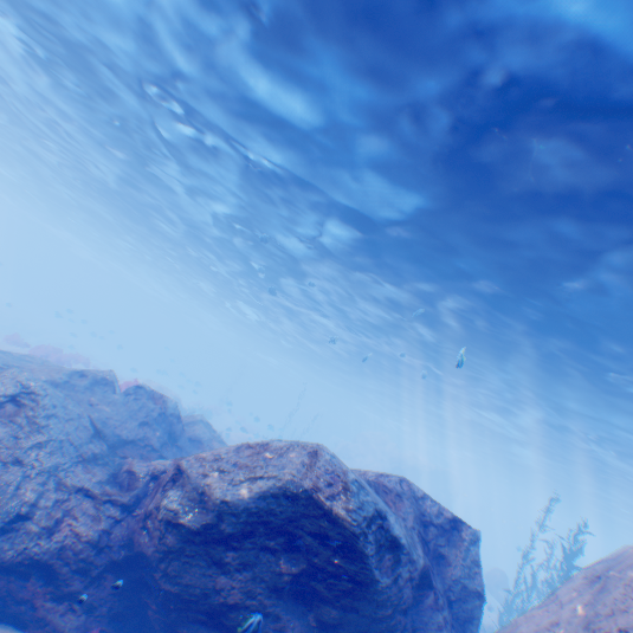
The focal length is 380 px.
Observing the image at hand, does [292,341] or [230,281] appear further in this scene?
[292,341]

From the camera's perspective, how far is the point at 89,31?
11.8 metres

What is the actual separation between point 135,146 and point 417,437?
56696 millimetres

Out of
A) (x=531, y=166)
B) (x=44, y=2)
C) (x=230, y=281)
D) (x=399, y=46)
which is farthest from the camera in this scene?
(x=230, y=281)

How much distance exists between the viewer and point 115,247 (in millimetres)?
45316

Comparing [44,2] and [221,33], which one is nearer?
[221,33]

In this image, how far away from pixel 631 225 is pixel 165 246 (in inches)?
1223

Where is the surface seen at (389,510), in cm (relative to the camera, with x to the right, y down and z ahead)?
(126, 333, 651)

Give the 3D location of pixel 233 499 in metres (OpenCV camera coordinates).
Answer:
(-1.32, 2.91, 5.98)

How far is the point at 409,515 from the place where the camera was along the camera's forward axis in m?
7.46

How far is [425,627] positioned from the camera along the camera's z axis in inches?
252

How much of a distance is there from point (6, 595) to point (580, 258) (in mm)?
14117

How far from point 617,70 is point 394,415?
1964 inches

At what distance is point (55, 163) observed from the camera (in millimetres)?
26627

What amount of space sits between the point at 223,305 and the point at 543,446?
3331cm

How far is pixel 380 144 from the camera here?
1002 cm

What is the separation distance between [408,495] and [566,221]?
7.41 metres

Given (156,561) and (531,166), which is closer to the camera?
(156,561)

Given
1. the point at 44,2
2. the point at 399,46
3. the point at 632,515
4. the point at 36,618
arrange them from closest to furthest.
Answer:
1. the point at 36,618
2. the point at 399,46
3. the point at 44,2
4. the point at 632,515

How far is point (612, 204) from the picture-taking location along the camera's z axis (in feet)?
27.1

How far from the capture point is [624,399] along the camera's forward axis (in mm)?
15653

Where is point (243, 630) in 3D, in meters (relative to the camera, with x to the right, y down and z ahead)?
(-1.11, 4.72, 5.67)

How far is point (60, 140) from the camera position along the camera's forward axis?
71.4 feet
